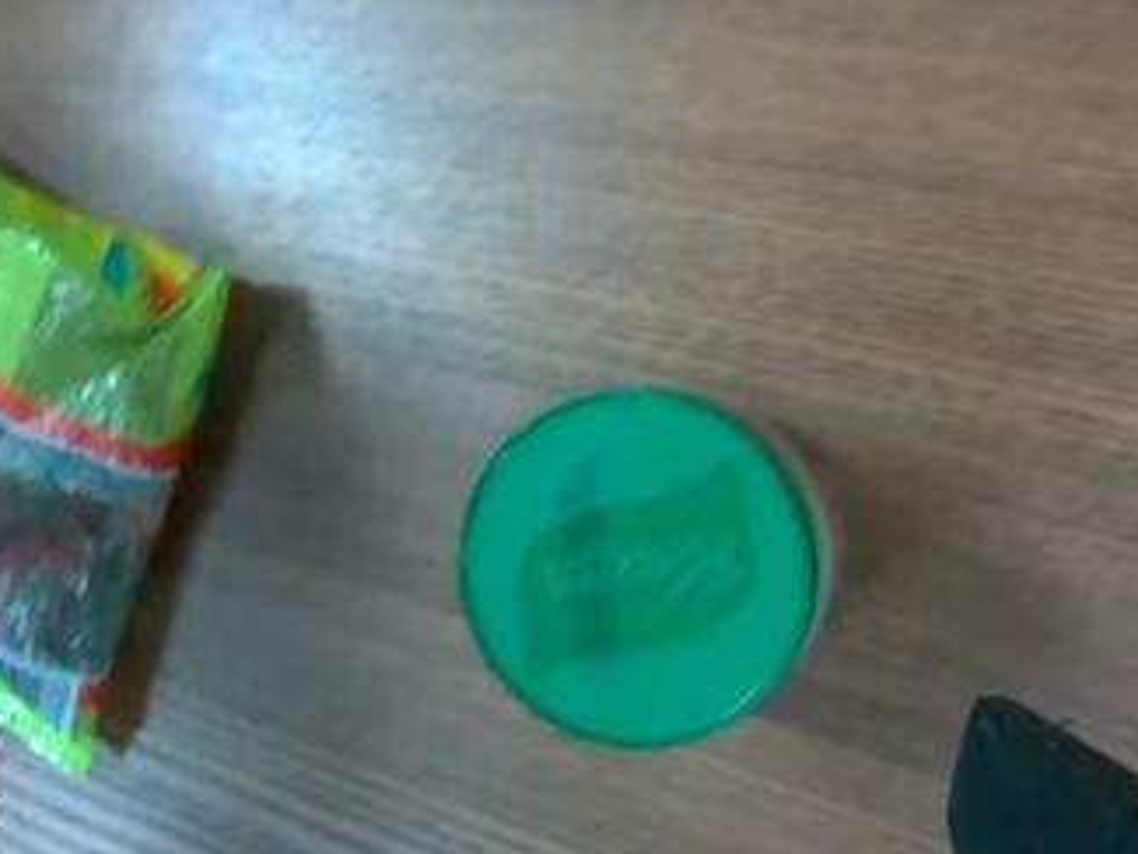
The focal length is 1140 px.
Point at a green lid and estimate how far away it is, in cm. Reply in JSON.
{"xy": [642, 579], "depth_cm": 20.5}
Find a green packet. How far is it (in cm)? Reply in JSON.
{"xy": [19, 337], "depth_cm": 34.1}
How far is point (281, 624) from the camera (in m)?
0.326
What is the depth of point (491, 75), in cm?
31.8
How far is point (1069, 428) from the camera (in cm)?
25.7
